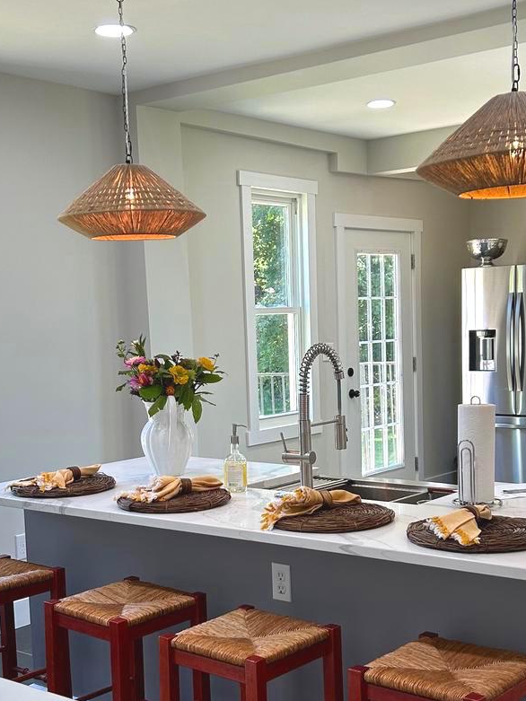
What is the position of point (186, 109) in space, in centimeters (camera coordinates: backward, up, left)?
(-548, 129, 41)

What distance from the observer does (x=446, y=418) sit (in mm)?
7902

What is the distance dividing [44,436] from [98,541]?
1.59 m

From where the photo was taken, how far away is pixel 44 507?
3.18m

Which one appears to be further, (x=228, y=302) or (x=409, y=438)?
(x=409, y=438)

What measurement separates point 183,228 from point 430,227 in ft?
15.6

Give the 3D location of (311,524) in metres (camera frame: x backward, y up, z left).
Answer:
(-2.65, -0.47, -0.13)

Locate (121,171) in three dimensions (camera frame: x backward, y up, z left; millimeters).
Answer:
(-3253, 568, 454)

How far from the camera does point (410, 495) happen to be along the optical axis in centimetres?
320

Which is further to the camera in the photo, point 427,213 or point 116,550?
point 427,213

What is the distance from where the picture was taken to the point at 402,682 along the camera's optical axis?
7.04 ft

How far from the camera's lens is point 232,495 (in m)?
3.22

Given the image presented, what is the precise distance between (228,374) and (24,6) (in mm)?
2689

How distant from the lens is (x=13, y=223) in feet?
15.7

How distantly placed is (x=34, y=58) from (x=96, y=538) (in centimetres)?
227

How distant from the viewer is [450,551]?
2.33 meters

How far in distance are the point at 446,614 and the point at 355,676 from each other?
435 mm

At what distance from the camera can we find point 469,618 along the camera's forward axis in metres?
2.50

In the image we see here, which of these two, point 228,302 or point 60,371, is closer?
point 60,371

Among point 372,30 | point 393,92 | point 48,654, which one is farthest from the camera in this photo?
point 393,92

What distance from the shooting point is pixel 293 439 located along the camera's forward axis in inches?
207

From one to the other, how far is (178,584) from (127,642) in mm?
472

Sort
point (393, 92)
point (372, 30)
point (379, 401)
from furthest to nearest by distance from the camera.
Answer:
point (379, 401) → point (393, 92) → point (372, 30)
